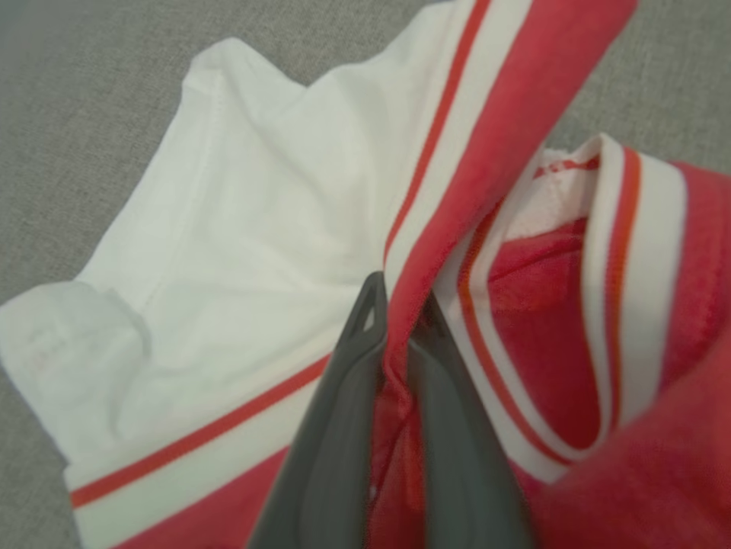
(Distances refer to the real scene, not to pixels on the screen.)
Please estimate how far point (79, 271) lies from point (149, 178). No need to be exact. Say it as you would aloud.
Answer: Four centimetres.
Estimate depth: point (161, 72). No need to be exact. Say it as you would aloud.
Answer: Fifteen centimetres.
how about point (149, 178), is it farther than 6.2 centimetres from the camera
(Y/N)
Answer: Y.
What distance separates point (265, 197) from the camera? No need to be exact. Say it as you would aloud.
Answer: Thirteen centimetres.
More than 22 centimetres between the camera and point (256, 352)? (Y/N)
Answer: N.
